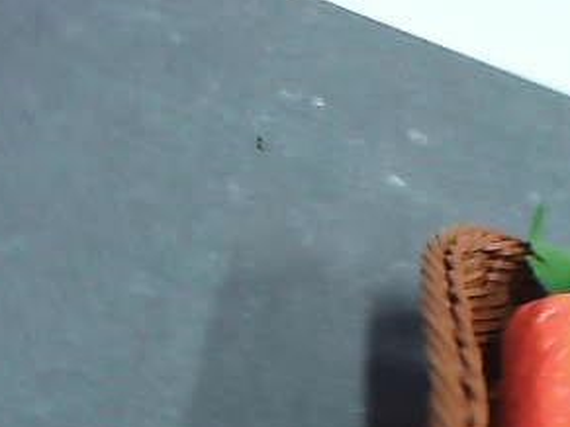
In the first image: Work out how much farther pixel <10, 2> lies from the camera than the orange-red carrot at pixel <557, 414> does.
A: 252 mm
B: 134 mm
A

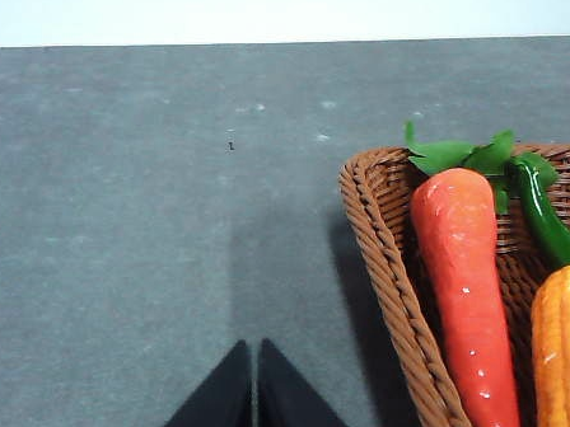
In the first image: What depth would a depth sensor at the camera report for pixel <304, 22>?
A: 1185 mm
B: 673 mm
B

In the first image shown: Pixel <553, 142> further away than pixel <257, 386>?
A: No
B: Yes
B

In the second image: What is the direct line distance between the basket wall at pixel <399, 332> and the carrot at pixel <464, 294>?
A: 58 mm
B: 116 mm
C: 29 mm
A

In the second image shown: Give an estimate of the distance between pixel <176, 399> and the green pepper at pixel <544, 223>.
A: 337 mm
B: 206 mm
B

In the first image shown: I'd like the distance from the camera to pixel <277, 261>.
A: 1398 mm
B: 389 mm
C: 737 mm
B

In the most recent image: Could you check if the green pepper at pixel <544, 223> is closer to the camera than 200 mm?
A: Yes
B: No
B

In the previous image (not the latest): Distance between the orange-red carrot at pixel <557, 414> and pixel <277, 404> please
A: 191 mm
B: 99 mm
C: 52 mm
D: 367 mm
B

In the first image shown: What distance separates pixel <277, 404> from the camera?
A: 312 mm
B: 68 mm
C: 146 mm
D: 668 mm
A

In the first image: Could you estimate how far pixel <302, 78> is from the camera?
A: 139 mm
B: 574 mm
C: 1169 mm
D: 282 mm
B

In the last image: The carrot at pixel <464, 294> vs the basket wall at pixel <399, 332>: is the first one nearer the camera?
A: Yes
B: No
B

